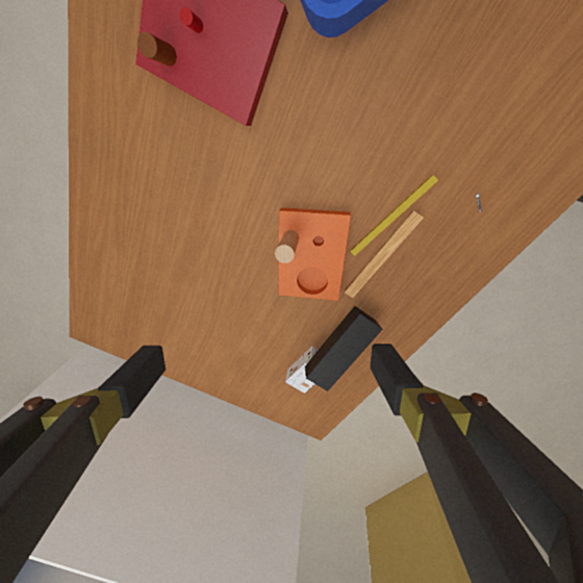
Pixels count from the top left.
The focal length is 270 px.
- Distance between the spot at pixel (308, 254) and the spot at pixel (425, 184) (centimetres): 16.5 centimetres
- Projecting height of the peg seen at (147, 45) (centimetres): 3.7 centimetres
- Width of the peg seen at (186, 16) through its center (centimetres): 1.2 centimetres
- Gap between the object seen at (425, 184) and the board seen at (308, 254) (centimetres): 0.8 centimetres
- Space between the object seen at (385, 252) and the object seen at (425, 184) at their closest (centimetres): 0.8 centimetres
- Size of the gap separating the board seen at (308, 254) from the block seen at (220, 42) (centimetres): 10.0 centimetres
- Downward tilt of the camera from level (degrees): 58°
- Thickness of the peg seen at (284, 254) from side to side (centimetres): 2.3 centimetres
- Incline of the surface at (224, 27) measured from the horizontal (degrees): 0°
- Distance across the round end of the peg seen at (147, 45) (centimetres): 1.8 centimetres
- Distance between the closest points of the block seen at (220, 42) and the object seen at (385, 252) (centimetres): 22.2 centimetres
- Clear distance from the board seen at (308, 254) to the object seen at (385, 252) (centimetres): 0.8 centimetres
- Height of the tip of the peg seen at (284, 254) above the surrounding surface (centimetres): 5.7 centimetres
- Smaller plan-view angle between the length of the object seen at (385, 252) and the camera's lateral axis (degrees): 60°
